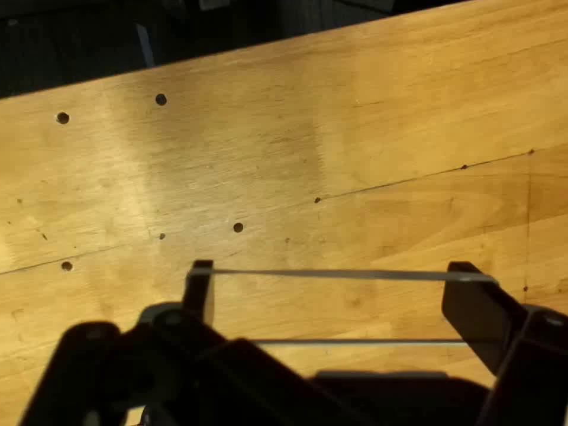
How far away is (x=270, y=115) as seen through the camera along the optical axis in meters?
0.371

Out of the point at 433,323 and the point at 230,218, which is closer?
the point at 230,218

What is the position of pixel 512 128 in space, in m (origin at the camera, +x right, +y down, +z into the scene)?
(0.210, -0.079, 0.421)

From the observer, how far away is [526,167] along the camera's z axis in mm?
440

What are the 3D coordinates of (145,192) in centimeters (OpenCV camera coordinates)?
(-12.1, -1.8, 37.0)

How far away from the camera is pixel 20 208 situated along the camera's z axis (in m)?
0.352

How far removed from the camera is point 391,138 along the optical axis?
1.315ft

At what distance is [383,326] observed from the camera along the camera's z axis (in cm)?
47.0

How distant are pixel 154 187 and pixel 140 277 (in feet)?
0.291

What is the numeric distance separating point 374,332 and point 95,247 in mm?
296

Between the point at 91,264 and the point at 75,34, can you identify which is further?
the point at 75,34

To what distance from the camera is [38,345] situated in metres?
0.396

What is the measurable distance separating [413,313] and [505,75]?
0.246 meters

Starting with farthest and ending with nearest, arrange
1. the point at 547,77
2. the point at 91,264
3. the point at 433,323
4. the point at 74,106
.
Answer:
the point at 433,323
the point at 547,77
the point at 91,264
the point at 74,106

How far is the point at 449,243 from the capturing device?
45.2 centimetres

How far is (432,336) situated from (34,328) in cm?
40.7

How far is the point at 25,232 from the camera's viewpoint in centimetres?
35.9
